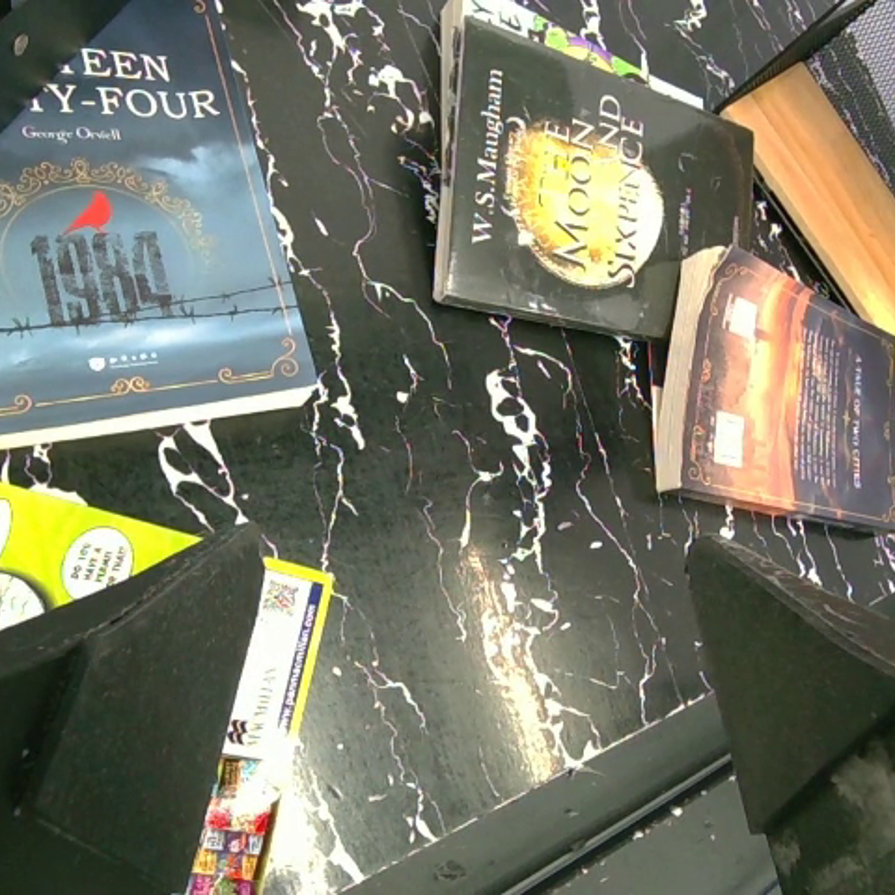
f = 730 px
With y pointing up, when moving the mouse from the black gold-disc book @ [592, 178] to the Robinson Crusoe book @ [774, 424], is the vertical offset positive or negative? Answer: negative
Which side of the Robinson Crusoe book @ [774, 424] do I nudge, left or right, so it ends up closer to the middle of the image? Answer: right
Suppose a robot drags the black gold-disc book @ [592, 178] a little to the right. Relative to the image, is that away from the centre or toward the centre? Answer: away from the centre
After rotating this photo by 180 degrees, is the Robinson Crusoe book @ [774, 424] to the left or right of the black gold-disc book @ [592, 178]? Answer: left
